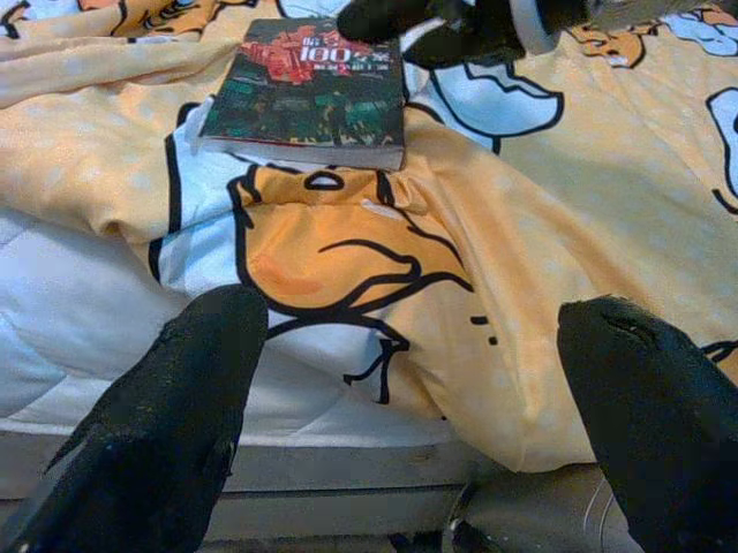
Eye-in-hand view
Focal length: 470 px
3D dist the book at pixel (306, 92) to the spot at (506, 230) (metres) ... 0.17
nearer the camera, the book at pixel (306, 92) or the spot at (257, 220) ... spot at (257, 220)
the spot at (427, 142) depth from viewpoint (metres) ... 0.33
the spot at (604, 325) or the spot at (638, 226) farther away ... spot at (638, 226)
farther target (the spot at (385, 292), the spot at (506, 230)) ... spot at (506, 230)
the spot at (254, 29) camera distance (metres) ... 0.38
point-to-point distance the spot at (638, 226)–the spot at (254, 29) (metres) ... 0.33
